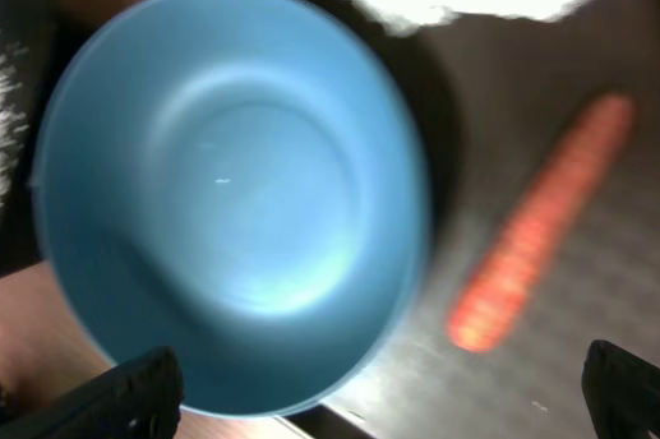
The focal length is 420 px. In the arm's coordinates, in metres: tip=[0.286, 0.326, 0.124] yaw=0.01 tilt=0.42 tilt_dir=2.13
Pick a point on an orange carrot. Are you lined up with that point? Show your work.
Orange carrot: pixel (494, 297)
Spot straight below the gripper: (416, 296)
Error right in the picture ≈ 0.033 m
Error up in the picture ≈ -0.004 m
Picture right, in the arm's axes = (cos(yaw), sin(yaw)) = (cos(0.01), sin(0.01)) = (1.000, 0.010)
Picture up, in the arm's axes = (-sin(yaw), cos(yaw)) = (-0.010, 1.000)
Move = error right * picture right + error up * picture up = 0.033 * (1.000, 0.010) + (-0.004) * (-0.010, 1.000) = (0.033, -0.004) m
Target = tip + move = (0.286, 0.326) + (0.033, -0.004) = (0.319, 0.322) m
Distance to move = sqrt(0.033^2 + (-0.004)^2) = 0.033 m
Lined up (within 0.02 m)? 0.033 >= 0.02, so no
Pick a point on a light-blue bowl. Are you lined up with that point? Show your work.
Light-blue bowl: pixel (232, 209)
Spot straight below the gripper: (416, 296)
Error right in the picture ≈ -0.114 m
Error up in the picture ≈ 0.033 m
Picture right, in the arm's axes = (cos(yaw), sin(yaw)) = (cos(0.01), sin(0.01)) = (1.000, 0.010)
Picture up, in the arm's axes = (-sin(yaw), cos(yaw)) = (-0.010, 1.000)
Move = error right * picture right + error up * picture up = -0.114 * (1.000, 0.010) + 0.033 * (-0.010, 1.000) = (-0.114, 0.032) m
Target = tip + move = (0.286, 0.326) + (-0.114, 0.032) = (0.172, 0.358) m
Distance to move = sqrt((-0.114)^2 + 0.032^2) = 0.118 m
Lined up (within 0.02 m)? 0.118 >= 0.02, so no
